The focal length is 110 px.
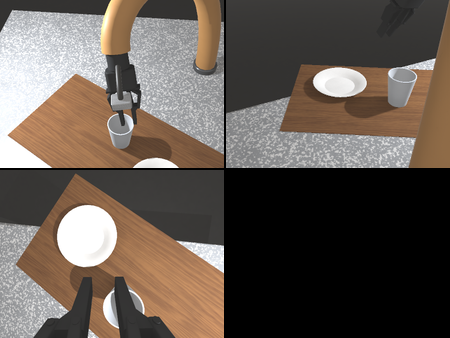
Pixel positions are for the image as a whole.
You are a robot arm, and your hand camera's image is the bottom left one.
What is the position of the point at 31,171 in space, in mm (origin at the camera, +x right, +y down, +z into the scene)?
(-968, -980, 1262)

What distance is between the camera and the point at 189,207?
112.1cm

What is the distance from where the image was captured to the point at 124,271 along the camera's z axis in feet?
1.02

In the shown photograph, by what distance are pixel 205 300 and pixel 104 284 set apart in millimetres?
269

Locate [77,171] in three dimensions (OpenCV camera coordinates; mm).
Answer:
(-397, -912, 1219)

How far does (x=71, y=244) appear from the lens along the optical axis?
321 millimetres

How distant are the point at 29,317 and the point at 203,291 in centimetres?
52.1

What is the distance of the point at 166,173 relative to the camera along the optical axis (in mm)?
1148

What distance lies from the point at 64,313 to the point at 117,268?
0.22 metres

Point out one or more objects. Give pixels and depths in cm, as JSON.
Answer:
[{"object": "plate", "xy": [86, 236], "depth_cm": 32.0}]

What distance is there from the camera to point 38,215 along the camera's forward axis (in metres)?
1.24

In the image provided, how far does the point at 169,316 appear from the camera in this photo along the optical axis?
0.981ft

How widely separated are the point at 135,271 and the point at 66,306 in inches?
9.37

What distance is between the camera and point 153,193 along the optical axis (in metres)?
1.15

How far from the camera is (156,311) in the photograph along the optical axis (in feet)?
0.99
